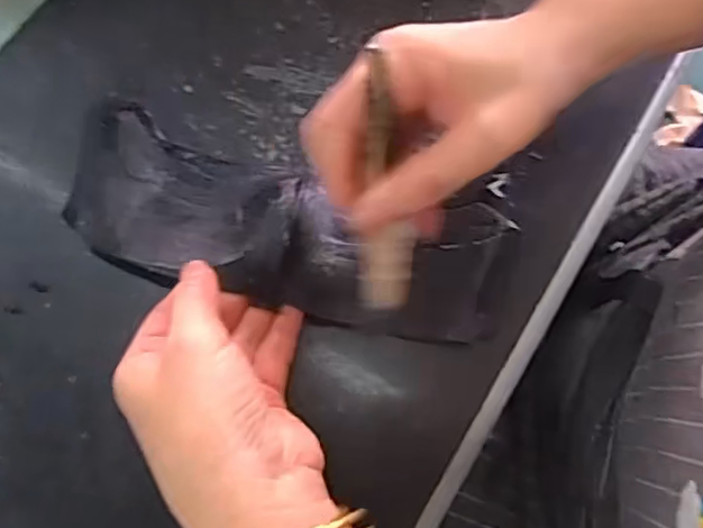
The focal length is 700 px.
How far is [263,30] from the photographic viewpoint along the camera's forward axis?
37.5 centimetres

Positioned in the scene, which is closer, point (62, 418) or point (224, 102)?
point (62, 418)

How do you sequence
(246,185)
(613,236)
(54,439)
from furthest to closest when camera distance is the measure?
(613,236)
(246,185)
(54,439)

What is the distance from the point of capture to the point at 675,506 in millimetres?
228

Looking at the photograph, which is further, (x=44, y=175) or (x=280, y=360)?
(x=44, y=175)

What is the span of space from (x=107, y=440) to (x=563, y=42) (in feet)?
0.832

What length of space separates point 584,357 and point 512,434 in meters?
0.062

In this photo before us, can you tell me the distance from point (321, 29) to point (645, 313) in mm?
230

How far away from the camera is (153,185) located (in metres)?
0.336

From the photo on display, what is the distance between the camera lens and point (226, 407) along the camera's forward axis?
23.3 centimetres

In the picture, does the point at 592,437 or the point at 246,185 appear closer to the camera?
the point at 246,185

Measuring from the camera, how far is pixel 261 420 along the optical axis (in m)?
0.239

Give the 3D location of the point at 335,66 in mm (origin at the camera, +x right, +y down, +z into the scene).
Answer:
(-9, -104, 370)

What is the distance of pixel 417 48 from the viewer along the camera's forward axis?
0.253 m

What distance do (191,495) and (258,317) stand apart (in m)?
0.102

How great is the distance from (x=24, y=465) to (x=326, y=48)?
0.248 metres

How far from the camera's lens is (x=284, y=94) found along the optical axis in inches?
14.25

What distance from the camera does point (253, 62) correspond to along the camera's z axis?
0.367 meters

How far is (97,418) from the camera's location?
31.2 centimetres

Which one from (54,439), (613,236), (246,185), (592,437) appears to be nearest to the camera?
(54,439)

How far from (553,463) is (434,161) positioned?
0.685 ft

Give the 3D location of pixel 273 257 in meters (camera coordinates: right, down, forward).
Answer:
(-0.035, -0.003, 0.315)

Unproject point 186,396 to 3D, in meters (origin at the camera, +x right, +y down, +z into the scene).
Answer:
(-0.054, 0.044, 0.231)
